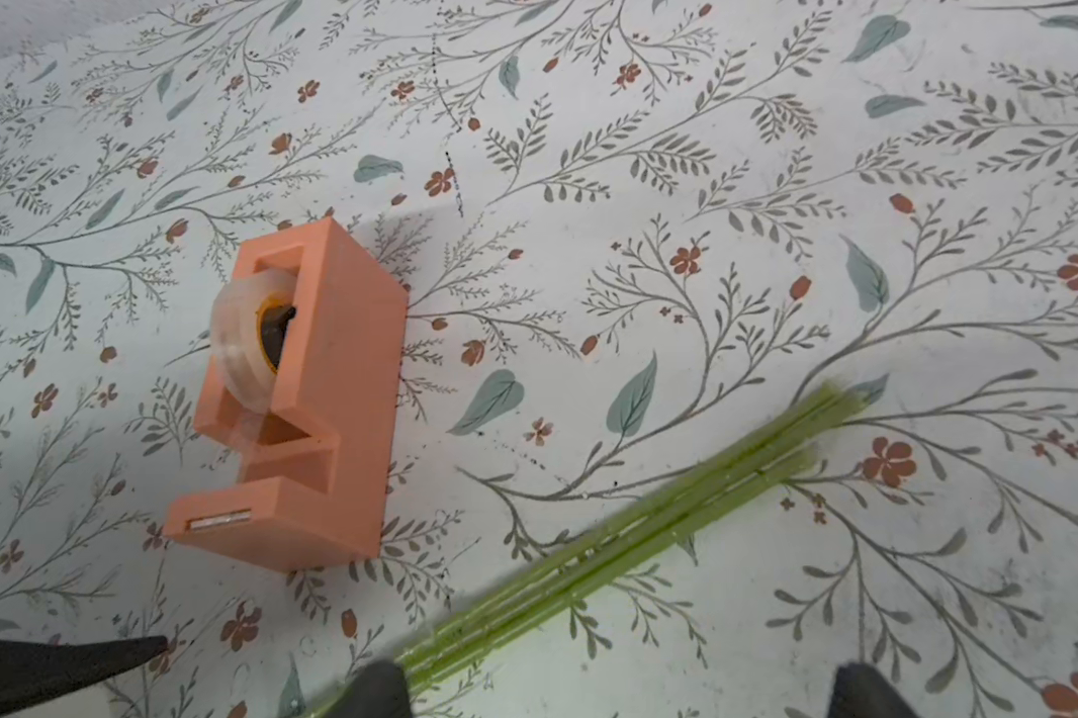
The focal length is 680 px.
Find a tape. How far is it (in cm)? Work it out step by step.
Pixel: (245, 345)
Endpoints: (233, 397), (262, 270)
Size in the image = √((262 - 233)² + (397 - 270)²) = 130 px
Physical size ≈ 4.4 cm
Depth = focal length · physical size / size in the image = 680 · 4.4 / 130 = 23.0 cm
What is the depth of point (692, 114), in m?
0.32
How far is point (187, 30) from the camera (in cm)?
51.0
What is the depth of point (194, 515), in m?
0.22
